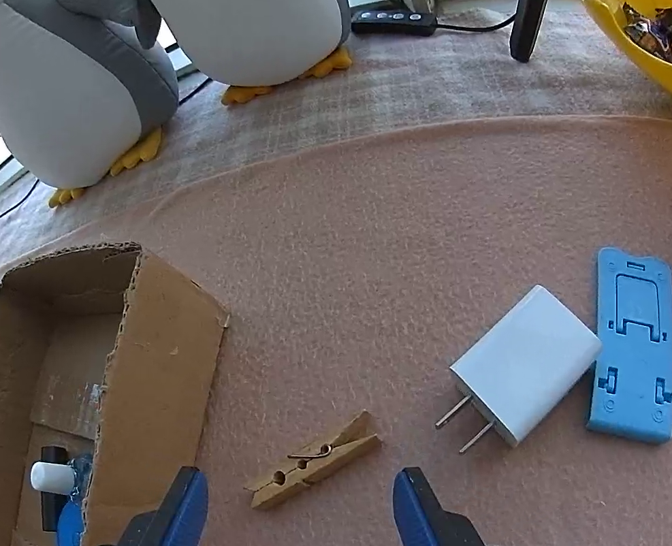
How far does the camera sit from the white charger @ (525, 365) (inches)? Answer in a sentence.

The white charger @ (525, 365) has a depth from the camera of 5.0 inches.

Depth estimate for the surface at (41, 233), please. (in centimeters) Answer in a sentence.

From where the picture was taken, the surface at (41, 233) is about 35.0 centimeters away.

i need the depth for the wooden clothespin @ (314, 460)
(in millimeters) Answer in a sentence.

In this image, the depth of the wooden clothespin @ (314, 460) is roughly 144 millimeters.

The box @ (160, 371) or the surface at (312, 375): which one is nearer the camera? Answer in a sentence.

Comparing the box @ (160, 371) and the surface at (312, 375), the smaller distance from the camera belongs to the box @ (160, 371).

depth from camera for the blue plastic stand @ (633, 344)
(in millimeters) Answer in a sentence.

Relative to the camera, the blue plastic stand @ (633, 344) sits at a depth of 130 millimeters.

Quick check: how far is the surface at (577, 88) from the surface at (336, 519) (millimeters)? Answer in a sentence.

The vector from the surface at (577, 88) to the surface at (336, 519) has a length of 267 millimeters.

